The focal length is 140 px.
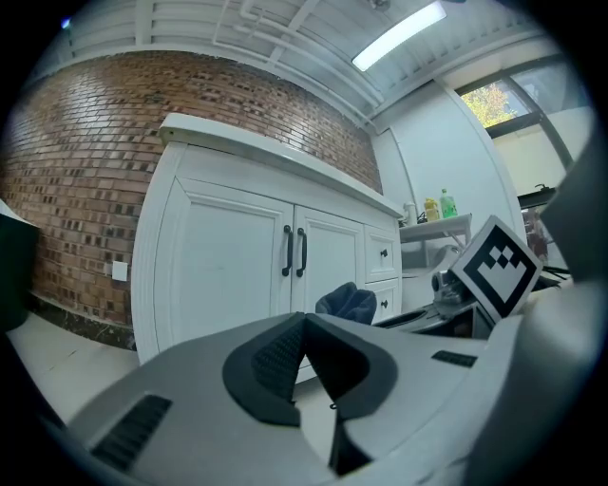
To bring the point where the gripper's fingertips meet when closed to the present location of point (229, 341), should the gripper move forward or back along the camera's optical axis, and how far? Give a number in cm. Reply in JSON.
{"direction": "back", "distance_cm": 4.9}

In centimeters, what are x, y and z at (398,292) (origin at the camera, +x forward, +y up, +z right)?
(69.1, -29.1, 53.5)

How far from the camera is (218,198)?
0.300 meters

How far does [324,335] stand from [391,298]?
2.489 feet

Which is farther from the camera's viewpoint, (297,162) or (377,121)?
(377,121)

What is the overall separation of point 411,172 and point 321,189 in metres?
1.769

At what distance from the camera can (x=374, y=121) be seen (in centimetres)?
187.9

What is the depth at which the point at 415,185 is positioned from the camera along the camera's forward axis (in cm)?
141.0

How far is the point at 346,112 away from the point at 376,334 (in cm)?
268.2

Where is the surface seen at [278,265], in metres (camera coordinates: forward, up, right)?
(0.360, -0.062, -0.061)

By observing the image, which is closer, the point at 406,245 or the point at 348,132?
the point at 406,245

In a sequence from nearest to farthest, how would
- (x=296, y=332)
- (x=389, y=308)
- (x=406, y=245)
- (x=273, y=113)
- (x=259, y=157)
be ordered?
(x=296, y=332) → (x=259, y=157) → (x=389, y=308) → (x=273, y=113) → (x=406, y=245)

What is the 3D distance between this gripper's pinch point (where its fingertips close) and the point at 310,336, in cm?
2.4

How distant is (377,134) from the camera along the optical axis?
1850 mm

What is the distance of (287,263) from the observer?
0.362 meters

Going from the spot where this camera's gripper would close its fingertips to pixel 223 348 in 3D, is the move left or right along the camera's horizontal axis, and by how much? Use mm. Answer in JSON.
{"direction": "left", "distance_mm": 46}

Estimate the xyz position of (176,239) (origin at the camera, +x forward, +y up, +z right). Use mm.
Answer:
(243, 3, -264)

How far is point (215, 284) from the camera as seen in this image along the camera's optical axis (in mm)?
278

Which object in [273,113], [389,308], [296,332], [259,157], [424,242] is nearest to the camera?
[296,332]

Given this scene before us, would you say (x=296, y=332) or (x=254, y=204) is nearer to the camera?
(x=296, y=332)

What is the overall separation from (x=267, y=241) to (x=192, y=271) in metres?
0.185

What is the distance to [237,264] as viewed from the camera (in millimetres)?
310

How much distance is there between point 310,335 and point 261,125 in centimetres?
136.2

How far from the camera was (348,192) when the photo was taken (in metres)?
0.524

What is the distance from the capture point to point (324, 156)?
127.7 cm

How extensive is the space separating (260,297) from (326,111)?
218.3 cm

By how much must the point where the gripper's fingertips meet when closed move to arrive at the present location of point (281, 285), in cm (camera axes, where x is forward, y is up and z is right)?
(24.6, -6.0, -6.2)
